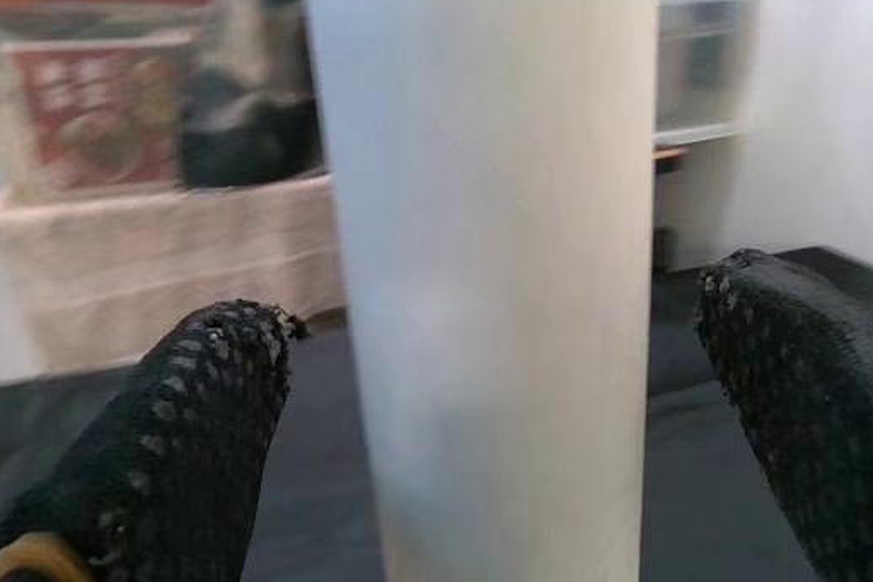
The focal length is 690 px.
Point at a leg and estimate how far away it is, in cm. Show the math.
Pixel: (485, 273)
Endpoints: (346, 281), (648, 281)
Apparent size = 648 − 346 = 302 px
Real size ≈ 3.4 cm
Distance from the camera = focal length × real size / apparent size = 690 × 3.4 / 302 = 7.8 cm
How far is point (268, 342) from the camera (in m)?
0.093
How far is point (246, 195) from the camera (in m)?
0.893
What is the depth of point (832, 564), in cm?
7.1
